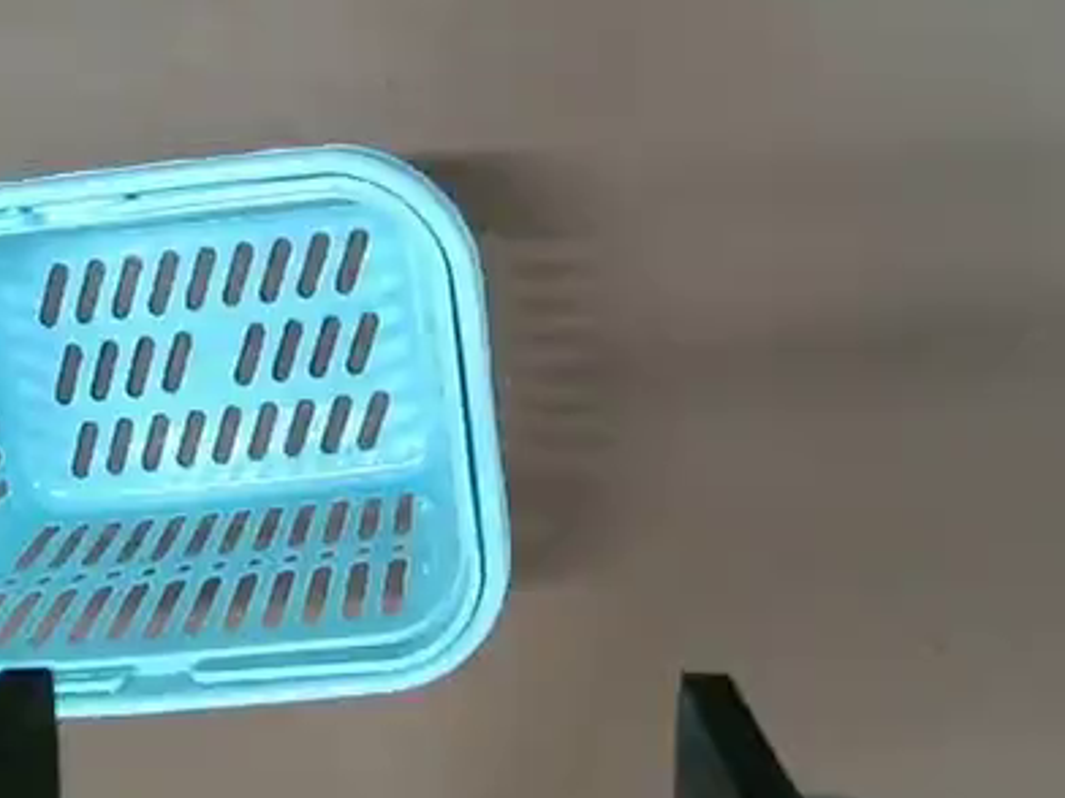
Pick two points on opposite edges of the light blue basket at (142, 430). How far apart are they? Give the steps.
Real size ≈ 23.5 cm
Opposite edges: (83, 174), (138, 712)
Size in the image = √((138 − 83)² + (712 − 174)²) = 541 px
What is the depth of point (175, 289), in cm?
60.4
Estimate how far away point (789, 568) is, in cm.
63.0
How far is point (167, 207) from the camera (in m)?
0.42
